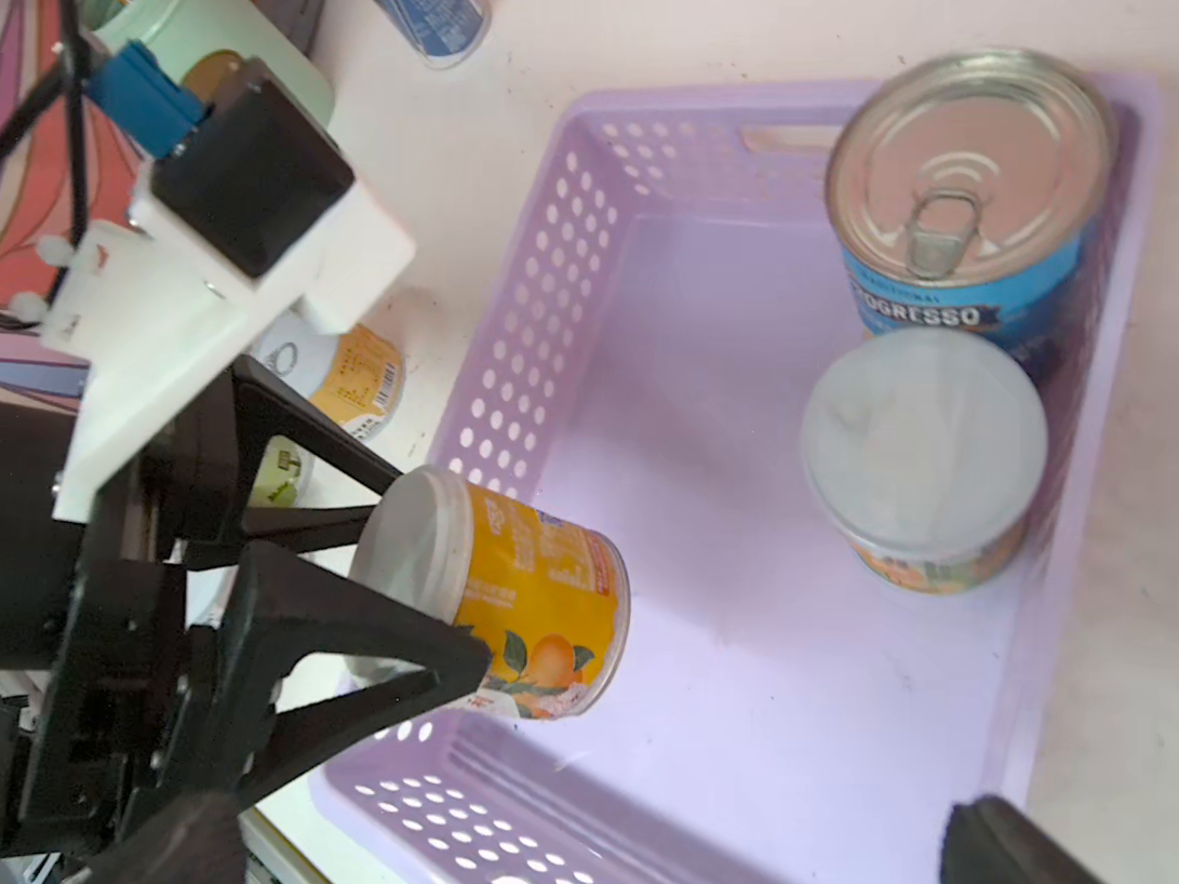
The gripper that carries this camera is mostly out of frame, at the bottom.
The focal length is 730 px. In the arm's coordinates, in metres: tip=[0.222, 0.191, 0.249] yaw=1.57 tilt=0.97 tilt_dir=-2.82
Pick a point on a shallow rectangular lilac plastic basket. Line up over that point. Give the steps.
Shallow rectangular lilac plastic basket: pixel (685, 849)
Where the gripper would land: (852, 808)
Offset right in the picture ≈ -0.072 m
Offset up in the picture ≈ -0.016 m
Picture right, in the arm's axes = (cos(yaw), sin(yaw)) = (cos(1.57), sin(1.57)) = (0.001, 1.000)
Picture up, in the arm's axes = (-sin(yaw), cos(yaw)) = (-1.000, 0.001)
Move = offset right · picture right + offset up · picture up = -0.072 · (0.001, 1.000) + (-0.016) · (-1.000, 0.001) = (0.016, -0.072) m
Goal = tip + move = (0.222, 0.191) + (0.016, -0.072) = (0.238, 0.119) m
Distance to move = √(0.016² + (-0.072)²) = 0.074 m
Lined up to begin with (within 0.02 m)? 0.074 ≥ 0.02, so no
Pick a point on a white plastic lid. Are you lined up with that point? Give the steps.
White plastic lid: pixel (923, 440)
Where the gripper would land: (852, 808)
Offset right in the picture ≈ 0.049 m
Offset up in the picture ≈ 0.106 m
Picture right, in the arm's axes = (cos(yaw), sin(yaw)) = (cos(1.57), sin(1.57)) = (0.001, 1.000)
Picture up, in the arm's axes = (-sin(yaw), cos(yaw)) = (-1.000, 0.001)
Move = offset right · picture right + offset up · picture up = 0.049 · (0.001, 1.000) + 0.106 · (-1.000, 0.001) = (-0.106, 0.049) m
Goal = tip + move = (0.222, 0.191) + (-0.106, 0.049) = (0.116, 0.240) m
Distance to move = √((-0.106)² + 0.049²) = 0.117 m
Lined up (within 0.02 m)? 0.117 ≥ 0.02, so no
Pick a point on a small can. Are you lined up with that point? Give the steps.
Small can: pixel (974, 156)
Where the gripper would land: (852, 808)
Offset right in the picture ≈ 0.079 m
Offset up in the picture ≈ 0.187 m
Picture right, in the arm's axes = (cos(yaw), sin(yaw)) = (cos(1.57), sin(1.57)) = (0.001, 1.000)
Picture up, in the arm's axes = (-sin(yaw), cos(yaw)) = (-1.000, 0.001)
Move = offset right · picture right + offset up · picture up = 0.079 · (0.001, 1.000) + 0.187 · (-1.000, 0.001) = (-0.187, 0.079) m
Goal = tip + move = (0.222, 0.191) + (-0.187, 0.079) = (0.035, 0.270) m
Distance to move = √((-0.187)² + 0.079²) = 0.203 m
Lined up (within 0.02 m)? 0.203 ≥ 0.02, so no
